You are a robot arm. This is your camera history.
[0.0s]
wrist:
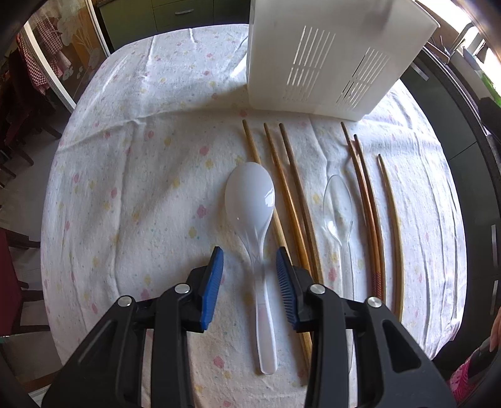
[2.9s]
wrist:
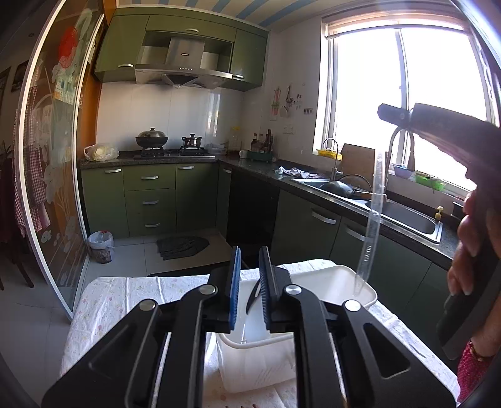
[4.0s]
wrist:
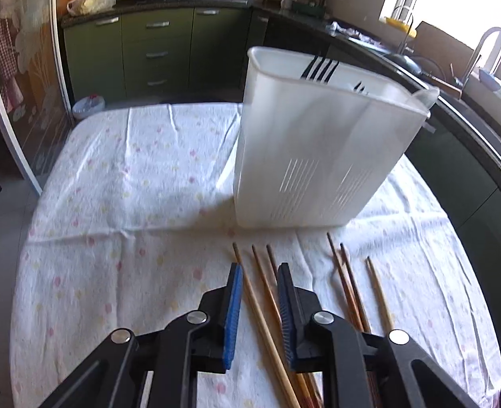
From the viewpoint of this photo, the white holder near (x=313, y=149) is 169 millimeters away.
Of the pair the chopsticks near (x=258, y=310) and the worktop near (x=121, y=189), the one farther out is the worktop.
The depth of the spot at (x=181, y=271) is 208 millimeters.
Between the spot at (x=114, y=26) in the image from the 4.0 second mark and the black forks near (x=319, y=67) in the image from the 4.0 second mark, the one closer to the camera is the black forks near (x=319, y=67) in the image from the 4.0 second mark.
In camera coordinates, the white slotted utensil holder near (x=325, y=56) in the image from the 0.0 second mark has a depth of 104 millimeters.
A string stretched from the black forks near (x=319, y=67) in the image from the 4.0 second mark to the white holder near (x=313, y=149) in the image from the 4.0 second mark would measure 75 millimeters.
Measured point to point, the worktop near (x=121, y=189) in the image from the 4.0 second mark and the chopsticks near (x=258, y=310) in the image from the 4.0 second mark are 196 millimeters apart.
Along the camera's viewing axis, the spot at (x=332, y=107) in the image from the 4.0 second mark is 140 millimeters out.
